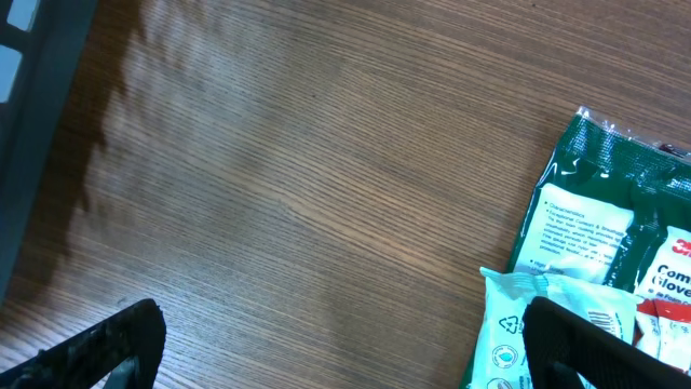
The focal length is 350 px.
Measured only along the gripper's pointing direction, how far away from the fingertips is the green packet located at x=606, y=227?
(A) 4.0 in
(B) 8.2 in
Answer: A
Looking at the image, does the green packet located at x=606, y=227 sit to the right of the end effector?
(A) Yes
(B) No
Answer: A
State the lateral offset of the package located at x=603, y=304 with respect to the gripper tips.
(A) right by 5.4 in
(B) left by 5.4 in
Answer: A
How far should the end effector advance along its axis to be level with the package located at x=603, y=304?
(A) 2.7 in
(B) 4.2 in
Answer: A
